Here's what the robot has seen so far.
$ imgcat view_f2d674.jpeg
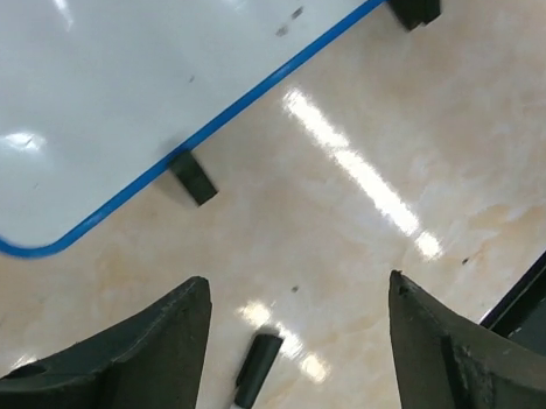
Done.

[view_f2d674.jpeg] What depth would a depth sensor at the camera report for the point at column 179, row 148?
Maybe 21.6 centimetres.
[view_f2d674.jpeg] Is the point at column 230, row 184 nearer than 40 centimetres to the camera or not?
yes
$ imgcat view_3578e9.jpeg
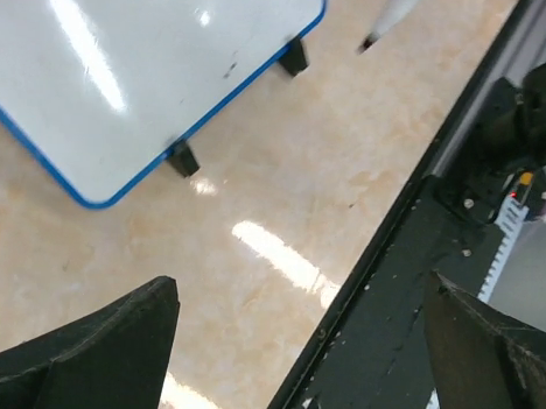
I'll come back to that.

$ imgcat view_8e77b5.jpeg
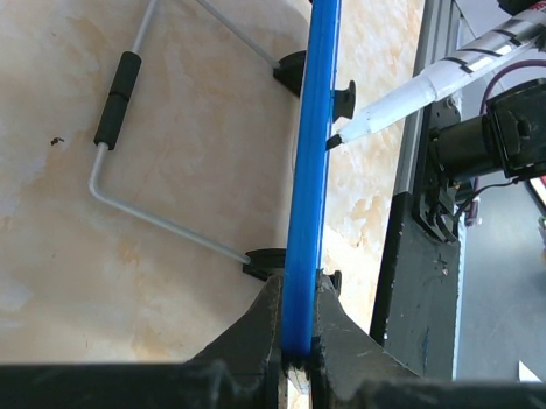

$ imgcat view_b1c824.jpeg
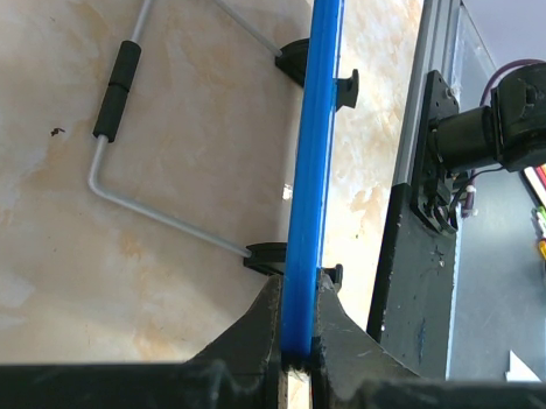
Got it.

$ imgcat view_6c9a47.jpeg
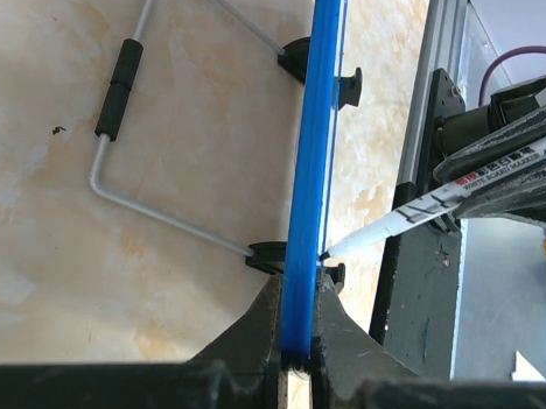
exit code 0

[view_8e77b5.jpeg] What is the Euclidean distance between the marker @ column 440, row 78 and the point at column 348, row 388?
About 9.1 centimetres, straight-line.
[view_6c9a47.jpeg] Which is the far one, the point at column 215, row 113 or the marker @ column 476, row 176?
My answer is the point at column 215, row 113.
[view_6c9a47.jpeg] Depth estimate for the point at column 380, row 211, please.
It's roughly 39.6 centimetres from the lens.
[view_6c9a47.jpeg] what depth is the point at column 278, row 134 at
The camera is 30.5 centimetres from the point at column 278, row 134.
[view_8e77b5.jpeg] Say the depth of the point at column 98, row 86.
Roughly 23.2 centimetres.
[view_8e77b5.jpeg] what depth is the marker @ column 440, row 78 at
The depth is 12.4 centimetres.
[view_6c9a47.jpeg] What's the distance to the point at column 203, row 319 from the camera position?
I'd estimate 23.9 centimetres.
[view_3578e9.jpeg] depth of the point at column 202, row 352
Its depth is about 36.6 centimetres.
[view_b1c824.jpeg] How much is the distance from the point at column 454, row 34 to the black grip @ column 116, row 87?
It comes to 51.1 centimetres.
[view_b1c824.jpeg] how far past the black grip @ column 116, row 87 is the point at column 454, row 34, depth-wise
It's 37.1 centimetres deeper.
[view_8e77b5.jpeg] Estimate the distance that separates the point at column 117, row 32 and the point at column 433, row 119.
I'd say 36.3 centimetres.
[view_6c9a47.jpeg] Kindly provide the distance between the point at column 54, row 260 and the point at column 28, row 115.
Approximately 6.1 centimetres.
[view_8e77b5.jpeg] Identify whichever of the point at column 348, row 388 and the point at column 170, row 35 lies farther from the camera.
Probably the point at column 170, row 35.
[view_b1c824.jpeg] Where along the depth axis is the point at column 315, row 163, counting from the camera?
I'd estimate 8.8 centimetres.
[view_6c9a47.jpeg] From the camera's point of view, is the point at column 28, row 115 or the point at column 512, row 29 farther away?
My answer is the point at column 512, row 29.
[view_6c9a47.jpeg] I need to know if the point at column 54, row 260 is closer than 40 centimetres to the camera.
yes
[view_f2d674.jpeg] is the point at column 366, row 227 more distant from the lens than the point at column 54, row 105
yes
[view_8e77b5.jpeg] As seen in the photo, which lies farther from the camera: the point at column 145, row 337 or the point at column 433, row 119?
The point at column 433, row 119 sits farther back.
